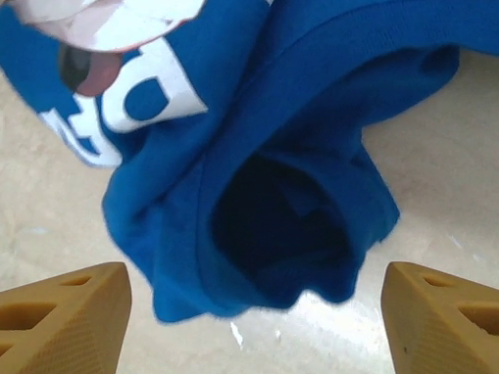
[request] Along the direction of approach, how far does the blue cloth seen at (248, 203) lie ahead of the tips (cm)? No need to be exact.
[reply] 5
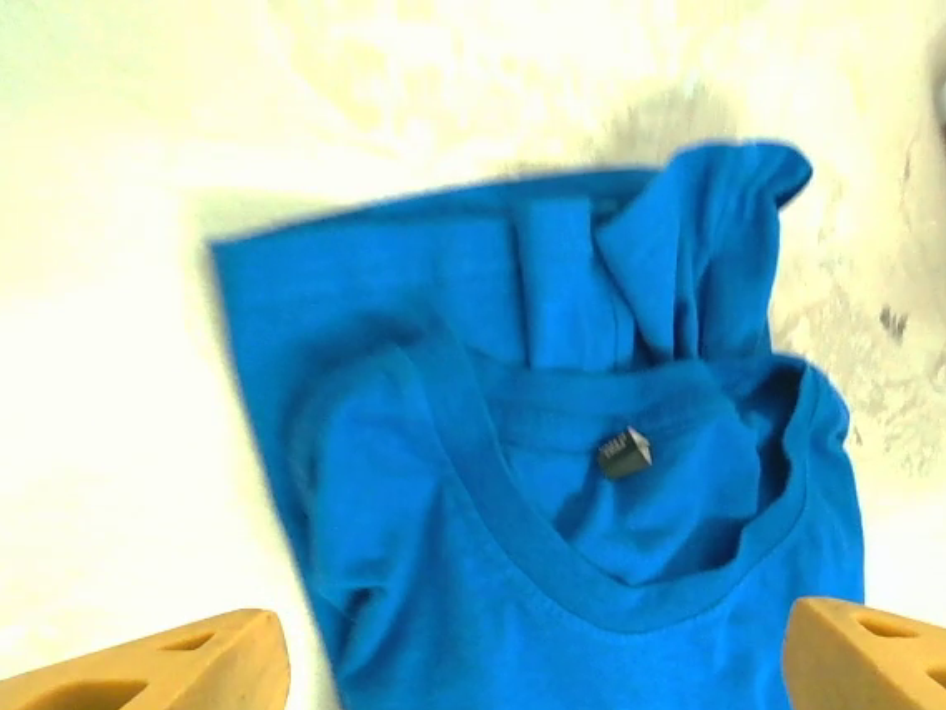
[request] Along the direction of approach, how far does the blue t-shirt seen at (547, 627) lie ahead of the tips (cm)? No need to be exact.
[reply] 8
